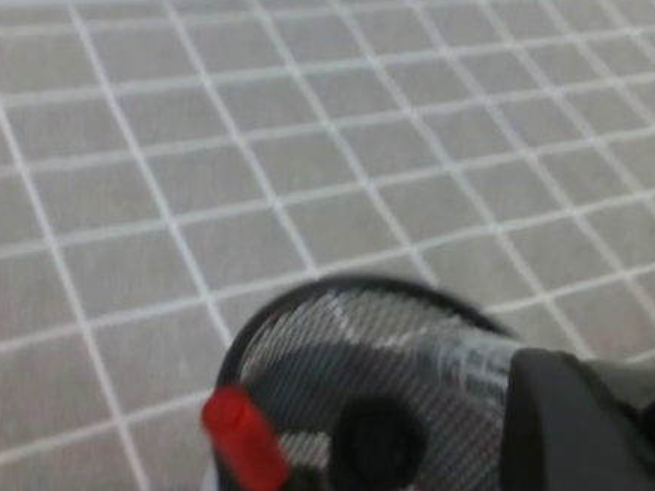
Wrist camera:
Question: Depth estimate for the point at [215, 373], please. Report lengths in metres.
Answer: Maybe 0.329 metres.

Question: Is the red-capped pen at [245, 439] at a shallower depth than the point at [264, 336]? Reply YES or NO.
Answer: YES

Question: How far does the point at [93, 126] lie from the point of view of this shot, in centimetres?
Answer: It's roughly 39.7 centimetres from the lens.

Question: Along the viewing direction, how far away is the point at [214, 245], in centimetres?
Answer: That's 37.0 centimetres.

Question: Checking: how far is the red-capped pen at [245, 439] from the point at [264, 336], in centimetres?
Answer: approx 4.8 centimetres

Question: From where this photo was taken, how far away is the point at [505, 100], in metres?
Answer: Roughly 0.495 metres.

